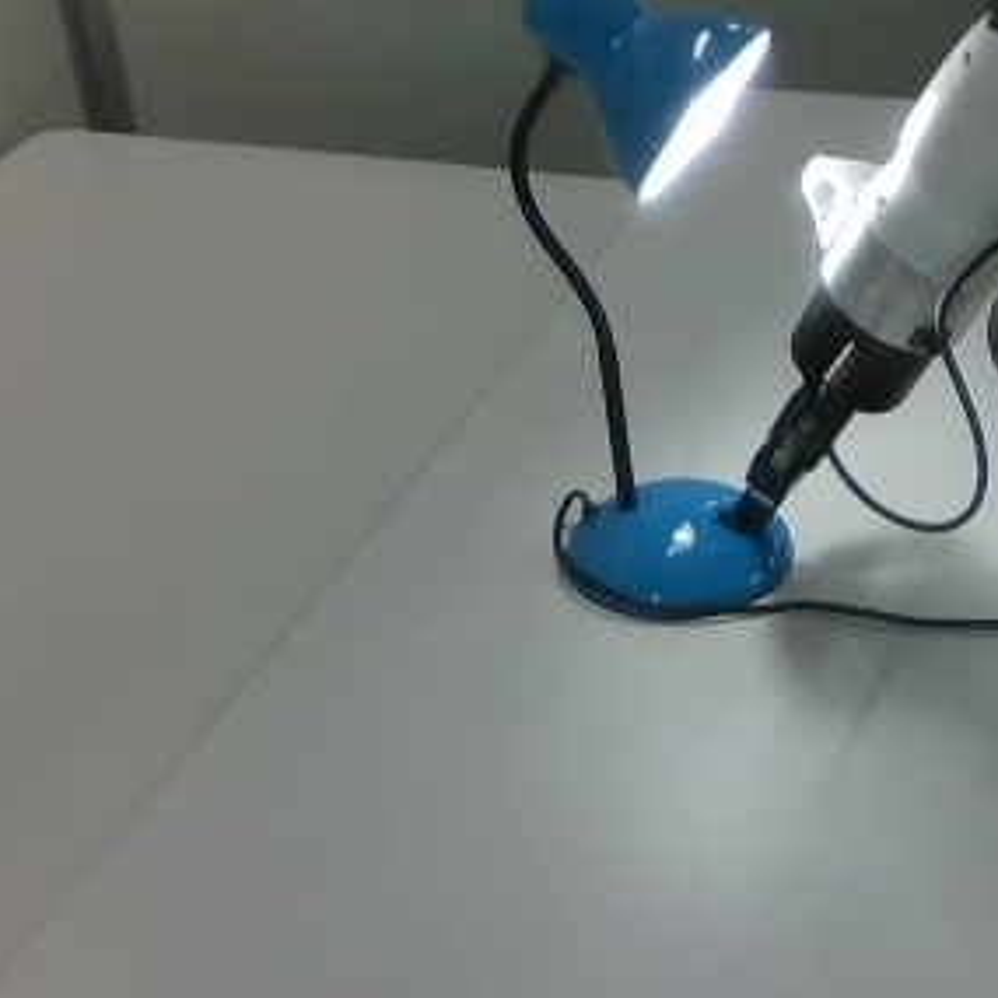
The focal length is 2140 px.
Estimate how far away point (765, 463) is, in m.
1.182
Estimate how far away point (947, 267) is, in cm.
108.8
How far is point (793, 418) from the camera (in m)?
1.180
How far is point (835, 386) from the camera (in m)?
1.161
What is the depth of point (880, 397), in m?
1.164
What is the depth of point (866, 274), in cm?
110.9
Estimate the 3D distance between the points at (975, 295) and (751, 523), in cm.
22.1
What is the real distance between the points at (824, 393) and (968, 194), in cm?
15.2
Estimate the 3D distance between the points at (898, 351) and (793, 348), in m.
0.061
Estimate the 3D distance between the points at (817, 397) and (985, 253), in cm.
12.9
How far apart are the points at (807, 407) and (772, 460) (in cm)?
3.4
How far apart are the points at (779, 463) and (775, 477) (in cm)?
0.9
